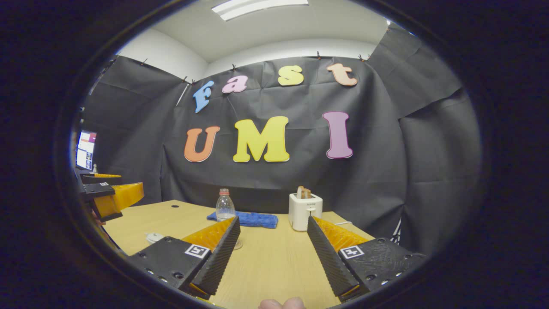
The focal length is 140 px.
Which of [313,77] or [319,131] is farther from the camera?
[313,77]

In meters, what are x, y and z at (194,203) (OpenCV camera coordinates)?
(-0.624, 0.397, 0.876)

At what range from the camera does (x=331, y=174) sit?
0.710 meters

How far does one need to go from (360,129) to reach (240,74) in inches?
46.94

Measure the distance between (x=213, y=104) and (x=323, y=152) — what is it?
1003 mm

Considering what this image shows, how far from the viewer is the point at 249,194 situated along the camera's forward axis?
0.799 metres

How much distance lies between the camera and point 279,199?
0.770 m

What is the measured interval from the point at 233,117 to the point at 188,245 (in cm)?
101.2

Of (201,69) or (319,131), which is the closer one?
(319,131)

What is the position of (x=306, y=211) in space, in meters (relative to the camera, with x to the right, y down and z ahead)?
(0.126, 0.243, 0.504)

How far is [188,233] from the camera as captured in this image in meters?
0.400

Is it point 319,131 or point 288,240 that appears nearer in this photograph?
point 288,240

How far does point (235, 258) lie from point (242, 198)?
0.521 meters

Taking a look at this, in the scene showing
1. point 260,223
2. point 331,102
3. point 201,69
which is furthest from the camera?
point 201,69

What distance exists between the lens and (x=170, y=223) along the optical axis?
1.452ft

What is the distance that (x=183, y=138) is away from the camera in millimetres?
1019

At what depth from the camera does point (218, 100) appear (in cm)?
104.2

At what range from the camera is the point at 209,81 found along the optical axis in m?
1.176

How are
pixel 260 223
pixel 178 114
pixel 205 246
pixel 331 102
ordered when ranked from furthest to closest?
1. pixel 178 114
2. pixel 331 102
3. pixel 260 223
4. pixel 205 246

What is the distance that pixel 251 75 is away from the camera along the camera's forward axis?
1041 mm

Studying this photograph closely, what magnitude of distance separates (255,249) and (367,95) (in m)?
1.145

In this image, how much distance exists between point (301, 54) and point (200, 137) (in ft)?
4.859

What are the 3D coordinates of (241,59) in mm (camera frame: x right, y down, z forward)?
(-586, -1922, 1722)
